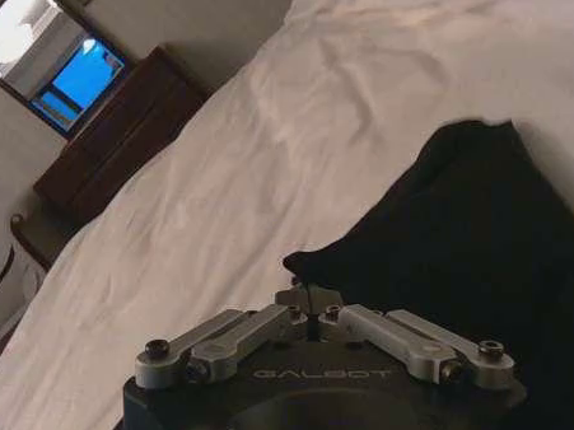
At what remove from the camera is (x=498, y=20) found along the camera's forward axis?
434 mm

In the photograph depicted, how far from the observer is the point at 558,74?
314mm

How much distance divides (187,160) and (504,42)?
0.763 m

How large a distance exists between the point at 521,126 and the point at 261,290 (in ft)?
0.840

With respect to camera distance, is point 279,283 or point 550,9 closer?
point 550,9

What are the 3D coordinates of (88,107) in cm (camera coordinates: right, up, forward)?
(-132.7, 72.0, 327.1)

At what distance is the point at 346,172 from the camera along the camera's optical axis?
46.9 cm

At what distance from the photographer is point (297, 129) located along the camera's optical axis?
653 millimetres

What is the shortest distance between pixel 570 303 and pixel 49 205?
325.1 cm

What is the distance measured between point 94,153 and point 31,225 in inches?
22.02

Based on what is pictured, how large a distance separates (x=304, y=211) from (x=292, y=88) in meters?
0.333

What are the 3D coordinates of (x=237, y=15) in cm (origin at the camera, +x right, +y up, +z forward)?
(-33.2, 133.5, 325.2)

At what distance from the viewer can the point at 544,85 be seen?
317 millimetres

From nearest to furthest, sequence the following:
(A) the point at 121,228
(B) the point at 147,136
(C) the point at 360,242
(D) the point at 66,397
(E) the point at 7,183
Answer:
(C) the point at 360,242
(D) the point at 66,397
(A) the point at 121,228
(B) the point at 147,136
(E) the point at 7,183

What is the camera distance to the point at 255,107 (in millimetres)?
849

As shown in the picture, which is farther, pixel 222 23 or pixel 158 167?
pixel 222 23

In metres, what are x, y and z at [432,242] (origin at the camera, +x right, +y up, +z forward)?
(0.079, -0.015, 0.274)

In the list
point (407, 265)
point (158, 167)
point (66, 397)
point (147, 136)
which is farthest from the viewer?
point (147, 136)

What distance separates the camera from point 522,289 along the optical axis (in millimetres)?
224

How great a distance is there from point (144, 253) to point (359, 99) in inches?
17.99

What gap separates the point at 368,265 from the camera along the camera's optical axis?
292 millimetres

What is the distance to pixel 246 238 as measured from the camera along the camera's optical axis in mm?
554

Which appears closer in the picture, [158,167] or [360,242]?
[360,242]
